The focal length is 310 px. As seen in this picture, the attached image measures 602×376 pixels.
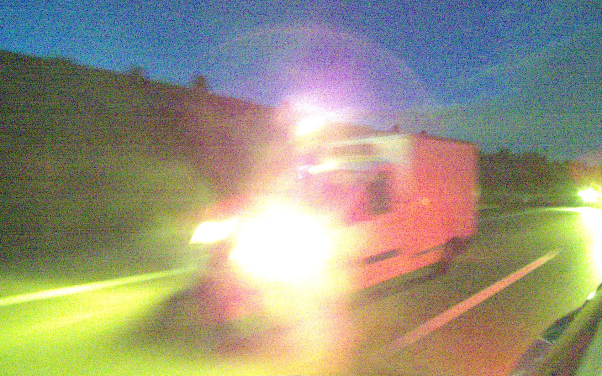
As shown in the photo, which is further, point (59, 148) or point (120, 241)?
point (59, 148)

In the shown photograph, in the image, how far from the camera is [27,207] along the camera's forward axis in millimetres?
10411

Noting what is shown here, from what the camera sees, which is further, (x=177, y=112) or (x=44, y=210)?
(x=177, y=112)

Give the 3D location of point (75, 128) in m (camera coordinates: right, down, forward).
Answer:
(-10.64, -2.58, 14.96)

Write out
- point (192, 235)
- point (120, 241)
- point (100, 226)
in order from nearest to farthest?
point (120, 241) < point (192, 235) < point (100, 226)

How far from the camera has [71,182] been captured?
12.0 metres

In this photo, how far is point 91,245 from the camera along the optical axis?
7.55 meters

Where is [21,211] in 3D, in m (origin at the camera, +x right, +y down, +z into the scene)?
(-9.00, 0.86, 10.17)

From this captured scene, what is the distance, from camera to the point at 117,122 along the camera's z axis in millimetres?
17350

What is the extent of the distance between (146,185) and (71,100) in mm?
7815

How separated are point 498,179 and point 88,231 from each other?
1940 inches

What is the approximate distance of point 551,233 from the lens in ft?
32.6

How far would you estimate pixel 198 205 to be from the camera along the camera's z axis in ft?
46.0

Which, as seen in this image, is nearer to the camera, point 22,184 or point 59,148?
point 22,184

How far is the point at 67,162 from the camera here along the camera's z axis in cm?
1238

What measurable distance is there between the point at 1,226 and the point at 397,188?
452 inches

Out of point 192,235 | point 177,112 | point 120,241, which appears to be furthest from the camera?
point 177,112

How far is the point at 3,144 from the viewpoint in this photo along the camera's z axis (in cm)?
1237

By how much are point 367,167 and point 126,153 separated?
13696 millimetres

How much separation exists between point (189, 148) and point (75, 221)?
847cm

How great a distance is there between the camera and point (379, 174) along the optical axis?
4263 mm

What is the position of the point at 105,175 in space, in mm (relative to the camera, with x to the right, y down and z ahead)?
(-8011, -348, 13006)

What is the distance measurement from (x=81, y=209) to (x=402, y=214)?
11.5 meters
